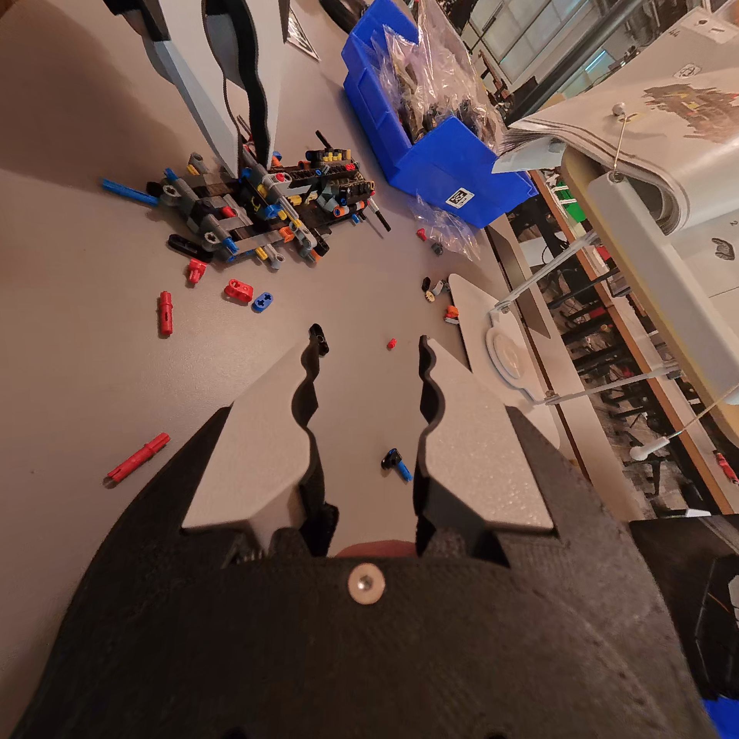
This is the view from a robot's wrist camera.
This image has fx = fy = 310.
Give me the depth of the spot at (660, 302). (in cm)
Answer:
26 centimeters
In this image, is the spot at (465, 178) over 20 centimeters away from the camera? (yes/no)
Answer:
yes
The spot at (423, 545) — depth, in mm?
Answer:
196 millimeters
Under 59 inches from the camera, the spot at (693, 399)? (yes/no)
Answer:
no
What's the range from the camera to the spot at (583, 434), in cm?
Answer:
47 centimeters
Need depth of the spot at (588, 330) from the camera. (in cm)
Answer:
181 centimeters
